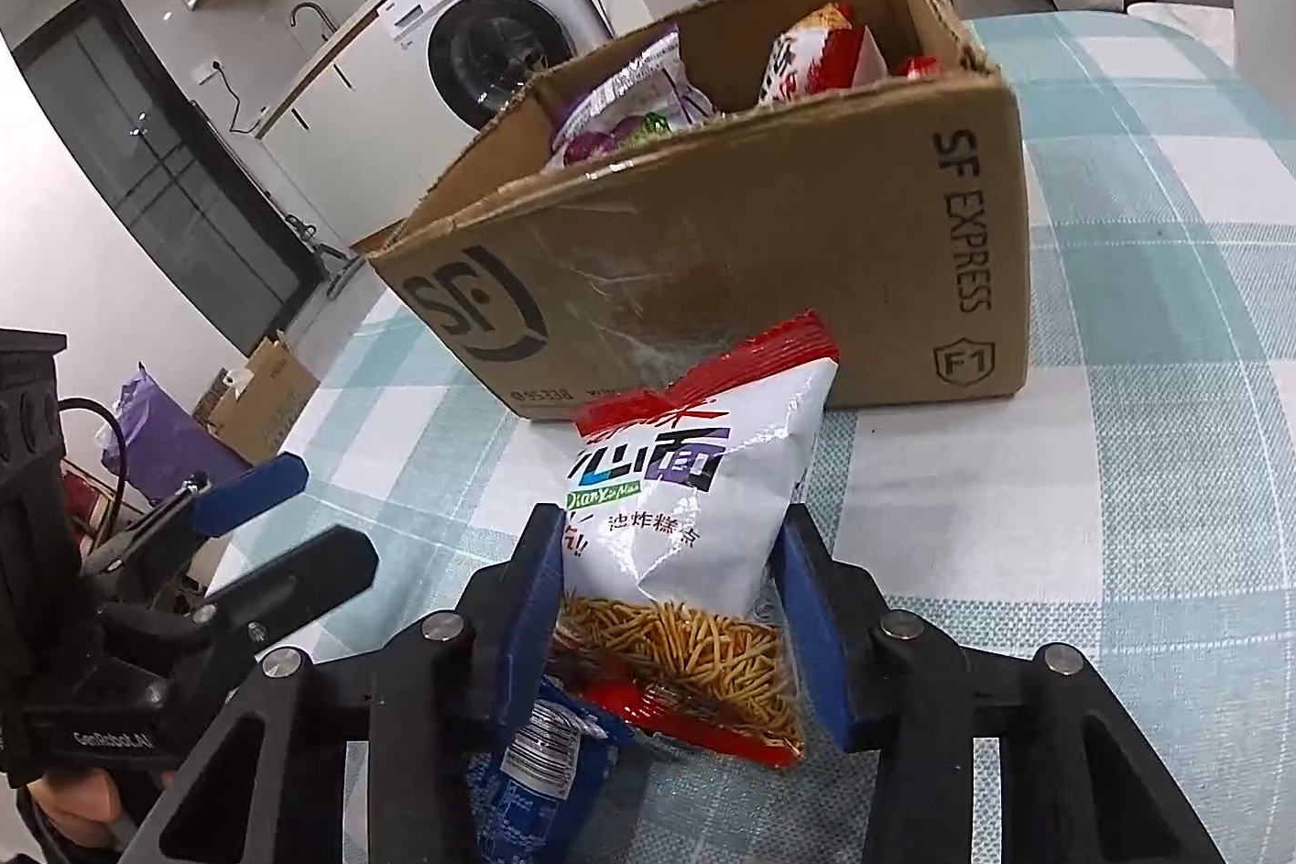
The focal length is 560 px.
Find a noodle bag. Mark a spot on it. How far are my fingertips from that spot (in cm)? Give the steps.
Where the fingertips would meet: at (674, 538), depth ≈ 12.9 cm
Noodle bag: at (680, 482), depth ≈ 11.4 cm
Forward = object depth − fingertip depth = 11.4 − 12.9 = -1.5 cm
Right of the fingertips ≈ 0.1 cm
Down from the fingertips ≈ -1.6 cm
Total distance = √(forward² + right² + down²) = √((-1.5)² + 0.1² + (-1.6)²) = 2.2 cm
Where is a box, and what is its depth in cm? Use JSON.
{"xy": [874, 209], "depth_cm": 11.5}
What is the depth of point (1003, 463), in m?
0.144
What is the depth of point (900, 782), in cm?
4.8
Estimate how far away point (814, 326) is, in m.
0.126
